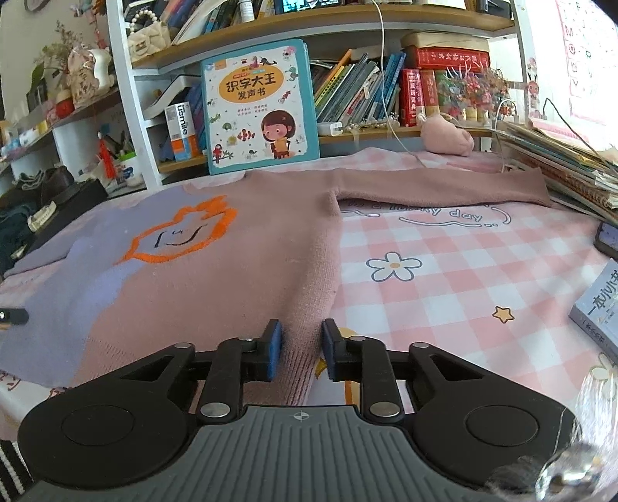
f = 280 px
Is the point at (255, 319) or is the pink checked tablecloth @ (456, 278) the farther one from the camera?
pink checked tablecloth @ (456, 278)
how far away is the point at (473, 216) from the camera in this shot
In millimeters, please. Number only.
269
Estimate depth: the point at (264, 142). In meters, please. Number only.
0.570
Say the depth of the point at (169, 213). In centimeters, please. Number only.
39.8
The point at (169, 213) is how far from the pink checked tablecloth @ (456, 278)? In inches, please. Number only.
15.0
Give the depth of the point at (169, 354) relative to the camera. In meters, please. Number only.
0.082
